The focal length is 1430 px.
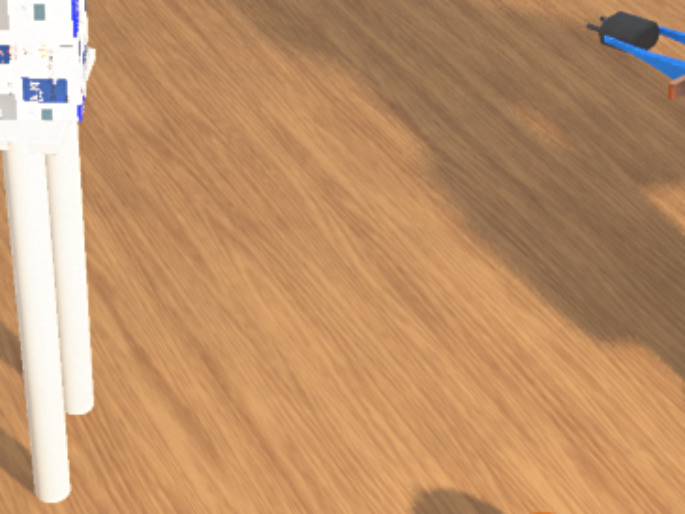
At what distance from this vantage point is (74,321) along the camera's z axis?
3.098ft

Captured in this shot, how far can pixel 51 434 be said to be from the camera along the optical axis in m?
0.897

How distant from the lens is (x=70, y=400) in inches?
38.92

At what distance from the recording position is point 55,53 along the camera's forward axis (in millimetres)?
750

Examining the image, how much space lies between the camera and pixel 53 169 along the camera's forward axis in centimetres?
86.8

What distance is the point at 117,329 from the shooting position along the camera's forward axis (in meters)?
1.068

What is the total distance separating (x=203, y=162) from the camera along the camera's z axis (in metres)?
1.241

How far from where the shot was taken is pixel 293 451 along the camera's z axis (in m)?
0.982

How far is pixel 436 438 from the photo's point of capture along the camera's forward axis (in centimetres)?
100.0
